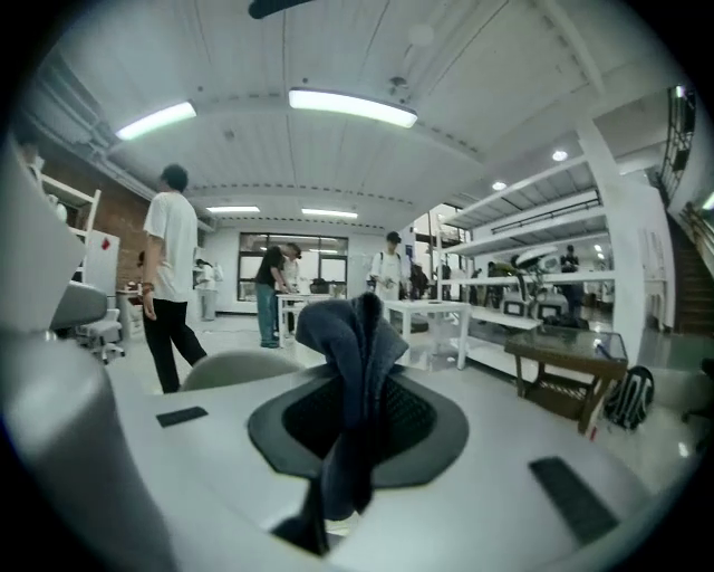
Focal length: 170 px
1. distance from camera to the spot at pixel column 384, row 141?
1914mm
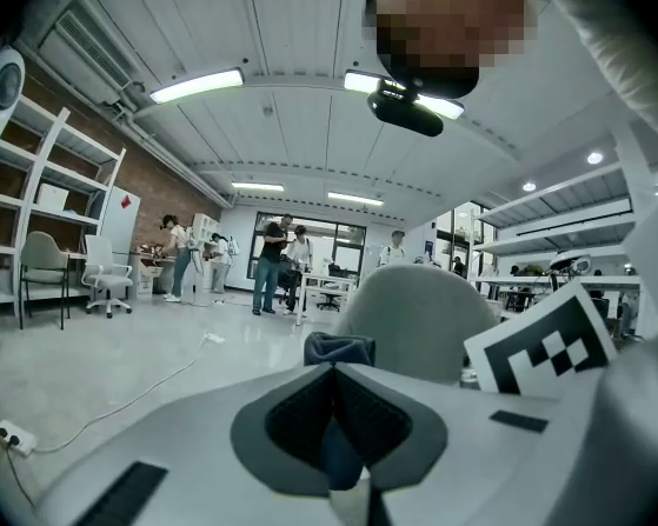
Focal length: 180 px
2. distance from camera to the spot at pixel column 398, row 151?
2524mm
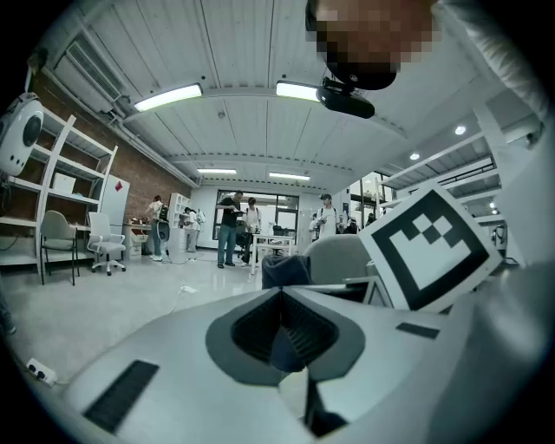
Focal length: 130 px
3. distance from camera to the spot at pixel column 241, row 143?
2831mm
